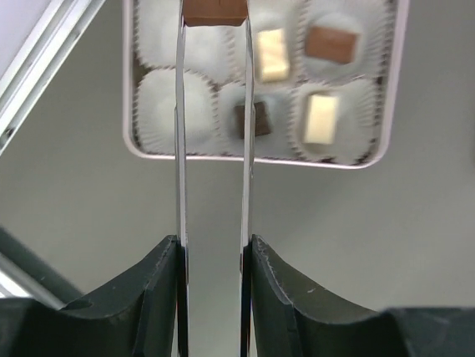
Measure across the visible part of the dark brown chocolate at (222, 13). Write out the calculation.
Actual size ≈ 2.3 cm
Opposite edges: (183, 13), (247, 13)
Size in pixels = 247 - 183 = 64 px
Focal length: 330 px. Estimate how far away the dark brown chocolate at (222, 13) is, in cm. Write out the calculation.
Distance = focal length × actual size / size in pixels = 330 × 2.3 / 64 = 11.9 cm
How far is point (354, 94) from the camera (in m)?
0.244
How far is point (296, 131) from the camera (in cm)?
25.4
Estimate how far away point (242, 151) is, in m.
0.266
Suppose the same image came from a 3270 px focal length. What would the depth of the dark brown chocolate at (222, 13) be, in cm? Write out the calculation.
Distance = focal length × actual size / size in pixels = 3270 × 2.3 / 64 = 117.5 cm
